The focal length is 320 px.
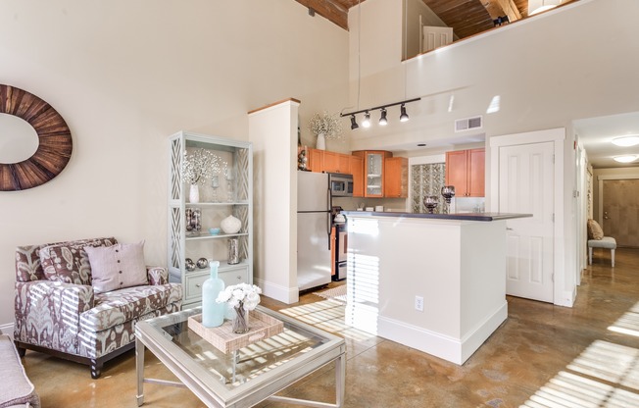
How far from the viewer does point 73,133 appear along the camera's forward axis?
318cm

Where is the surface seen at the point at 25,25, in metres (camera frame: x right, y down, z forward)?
(-2.66, -1.61, 2.94)

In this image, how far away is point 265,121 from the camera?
4402mm

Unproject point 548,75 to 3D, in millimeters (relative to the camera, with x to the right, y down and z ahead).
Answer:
(2915, -1642, 4129)

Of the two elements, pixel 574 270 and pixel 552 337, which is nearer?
pixel 552 337

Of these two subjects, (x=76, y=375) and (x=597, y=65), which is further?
(x=597, y=65)

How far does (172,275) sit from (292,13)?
4.42 m

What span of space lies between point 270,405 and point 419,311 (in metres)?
1.43

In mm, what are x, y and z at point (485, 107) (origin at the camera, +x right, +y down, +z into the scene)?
(2396, -1393, 4676)

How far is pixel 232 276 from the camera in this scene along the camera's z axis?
400 centimetres

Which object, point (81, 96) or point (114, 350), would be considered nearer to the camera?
point (114, 350)

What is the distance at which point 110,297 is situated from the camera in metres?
2.63

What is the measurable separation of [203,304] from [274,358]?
1.89ft

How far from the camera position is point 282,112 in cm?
411

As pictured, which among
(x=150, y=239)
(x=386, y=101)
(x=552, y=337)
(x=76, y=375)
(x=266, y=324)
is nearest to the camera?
(x=266, y=324)

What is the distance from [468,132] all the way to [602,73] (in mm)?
1571

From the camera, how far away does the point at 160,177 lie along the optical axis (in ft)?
12.4

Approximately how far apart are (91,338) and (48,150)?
1822 millimetres

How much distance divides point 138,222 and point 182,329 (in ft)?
6.69

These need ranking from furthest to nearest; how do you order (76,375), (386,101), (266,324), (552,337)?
(386,101) → (552,337) → (76,375) → (266,324)

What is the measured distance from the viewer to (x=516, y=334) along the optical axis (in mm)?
3115

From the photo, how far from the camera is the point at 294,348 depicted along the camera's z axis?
5.87ft

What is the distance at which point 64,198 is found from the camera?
3115 millimetres
